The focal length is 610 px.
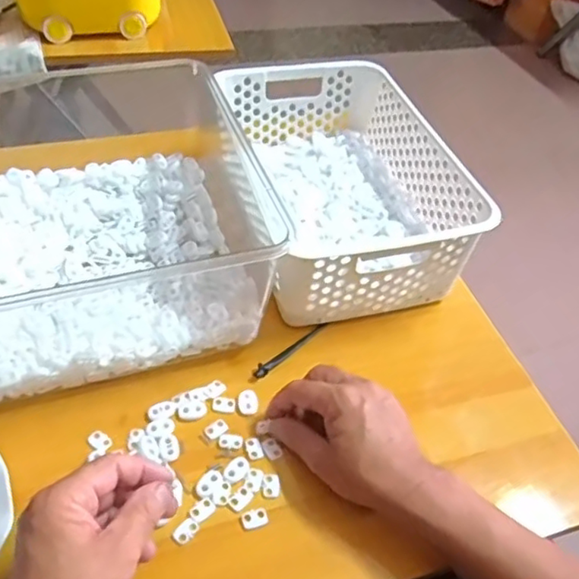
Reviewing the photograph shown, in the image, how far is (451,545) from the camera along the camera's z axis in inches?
15.70

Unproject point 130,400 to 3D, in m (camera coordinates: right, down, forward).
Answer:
(-0.134, 0.093, 0.516)

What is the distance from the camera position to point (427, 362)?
1.905ft

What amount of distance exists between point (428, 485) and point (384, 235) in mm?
270

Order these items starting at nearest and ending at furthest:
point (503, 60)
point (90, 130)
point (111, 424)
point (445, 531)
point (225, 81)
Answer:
point (445, 531), point (111, 424), point (225, 81), point (90, 130), point (503, 60)

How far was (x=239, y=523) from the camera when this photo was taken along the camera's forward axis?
1.467 feet

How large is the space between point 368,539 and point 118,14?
2.734ft

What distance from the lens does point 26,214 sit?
0.61 m

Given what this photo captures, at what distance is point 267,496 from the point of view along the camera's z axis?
18.14 inches

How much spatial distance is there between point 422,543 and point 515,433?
16.4 cm

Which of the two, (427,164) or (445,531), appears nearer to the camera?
(445,531)

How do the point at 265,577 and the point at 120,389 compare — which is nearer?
the point at 265,577

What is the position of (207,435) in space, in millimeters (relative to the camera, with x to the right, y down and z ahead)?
(-67, 118, 494)

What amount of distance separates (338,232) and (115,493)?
0.33 m

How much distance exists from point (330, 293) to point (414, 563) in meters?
0.23

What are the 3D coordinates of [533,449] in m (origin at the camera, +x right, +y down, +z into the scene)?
(0.212, 0.139, 0.529)

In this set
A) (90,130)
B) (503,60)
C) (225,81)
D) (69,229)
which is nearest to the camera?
(69,229)

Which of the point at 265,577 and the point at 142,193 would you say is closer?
the point at 265,577

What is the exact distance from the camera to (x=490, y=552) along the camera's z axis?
388 millimetres

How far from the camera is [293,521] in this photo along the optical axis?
1.472ft

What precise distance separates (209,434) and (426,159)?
0.35 m

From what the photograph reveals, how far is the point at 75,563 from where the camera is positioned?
1.101 ft

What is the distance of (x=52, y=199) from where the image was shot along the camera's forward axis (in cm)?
62.4
